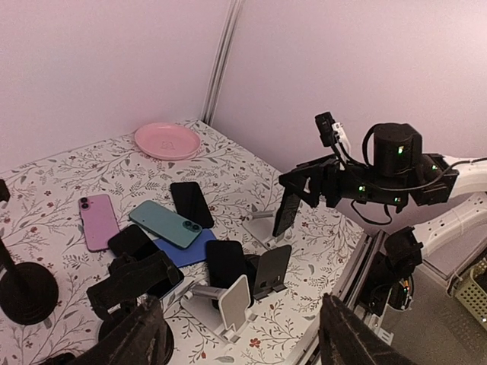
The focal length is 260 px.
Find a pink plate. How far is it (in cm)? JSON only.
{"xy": [164, 141], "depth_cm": 75.7}
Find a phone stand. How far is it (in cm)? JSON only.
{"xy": [227, 322], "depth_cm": 32.7}
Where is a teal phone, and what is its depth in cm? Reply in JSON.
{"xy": [151, 216], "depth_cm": 50.4}
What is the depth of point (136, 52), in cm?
60.7
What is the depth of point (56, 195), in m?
0.474
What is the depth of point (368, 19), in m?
0.533
